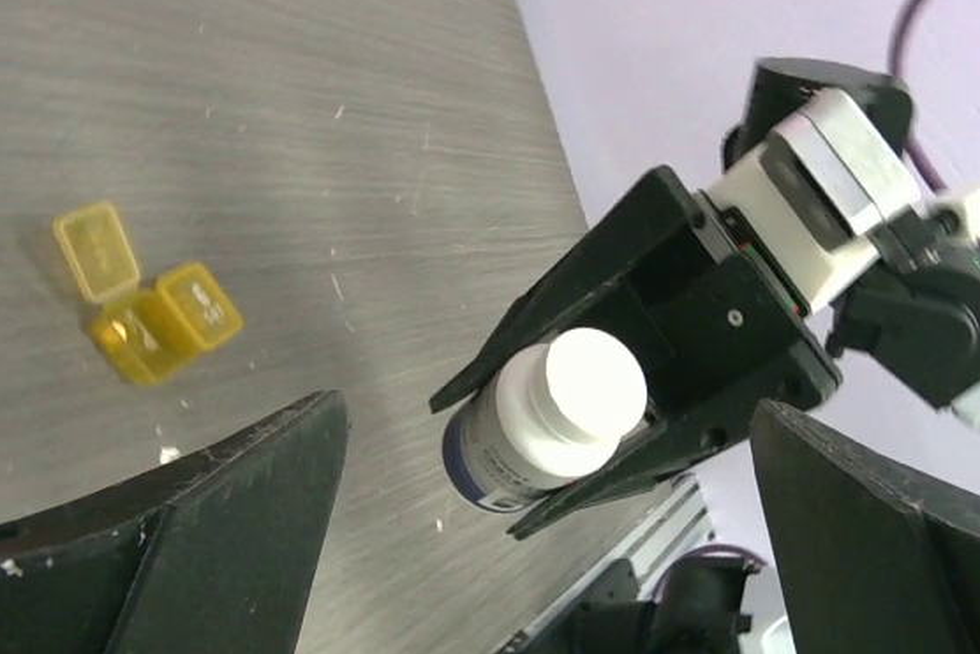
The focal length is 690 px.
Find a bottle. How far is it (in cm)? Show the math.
Location: (554, 423)
Edge pixels: (496, 372), (594, 471)
Apparent size = √((594 - 496)² + (471 - 372)²) = 139 px
Physical size ≈ 4.7 cm
Distance = focal length × physical size / apparent size = 690 × 4.7 / 139 = 23.3 cm
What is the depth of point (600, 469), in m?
0.25
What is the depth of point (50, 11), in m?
0.34
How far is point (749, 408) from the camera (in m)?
0.24
